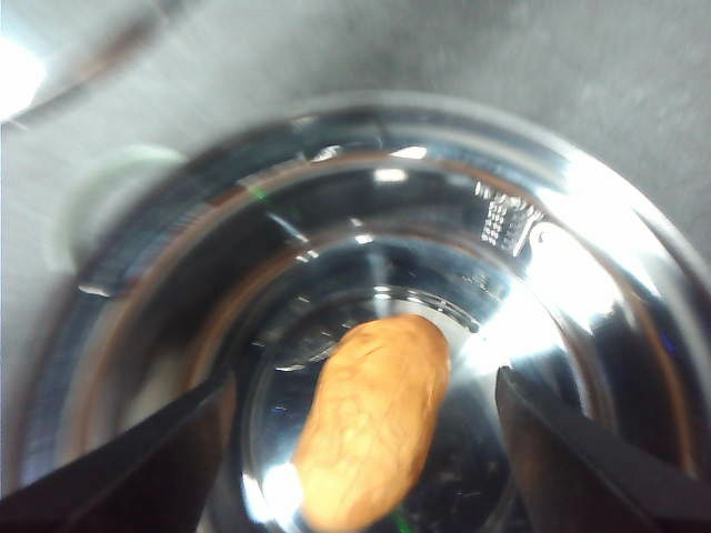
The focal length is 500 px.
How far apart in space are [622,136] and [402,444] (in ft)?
0.817

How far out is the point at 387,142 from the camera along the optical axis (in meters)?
0.199

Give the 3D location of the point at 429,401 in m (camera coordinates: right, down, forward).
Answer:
(0.024, 0.052, 0.191)

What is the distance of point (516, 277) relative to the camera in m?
0.228

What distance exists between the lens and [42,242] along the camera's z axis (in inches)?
13.74

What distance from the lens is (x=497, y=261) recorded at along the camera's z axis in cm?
23.0

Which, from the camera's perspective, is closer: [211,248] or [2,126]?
[211,248]

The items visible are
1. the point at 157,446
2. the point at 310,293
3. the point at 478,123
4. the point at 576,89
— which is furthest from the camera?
the point at 576,89

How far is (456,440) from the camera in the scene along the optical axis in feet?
0.794

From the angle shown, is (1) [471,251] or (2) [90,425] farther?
(1) [471,251]

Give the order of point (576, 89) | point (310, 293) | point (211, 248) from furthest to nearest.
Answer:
point (576, 89) > point (310, 293) > point (211, 248)

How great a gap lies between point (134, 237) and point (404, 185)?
0.111 m

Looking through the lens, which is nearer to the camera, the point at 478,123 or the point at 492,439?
the point at 478,123

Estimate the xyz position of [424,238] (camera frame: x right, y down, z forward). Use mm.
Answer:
(29, -13, 243)

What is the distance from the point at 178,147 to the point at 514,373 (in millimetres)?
311

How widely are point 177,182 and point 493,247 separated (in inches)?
5.34

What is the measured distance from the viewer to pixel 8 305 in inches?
13.25

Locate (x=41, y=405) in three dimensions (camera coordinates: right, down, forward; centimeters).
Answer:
(-11.5, 5.0, 17.9)

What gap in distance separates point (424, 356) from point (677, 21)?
0.312 metres

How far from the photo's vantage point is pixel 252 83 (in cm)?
36.9

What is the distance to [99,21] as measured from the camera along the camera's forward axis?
1.338ft

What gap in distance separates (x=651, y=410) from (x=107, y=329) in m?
0.203

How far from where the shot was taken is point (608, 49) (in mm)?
340
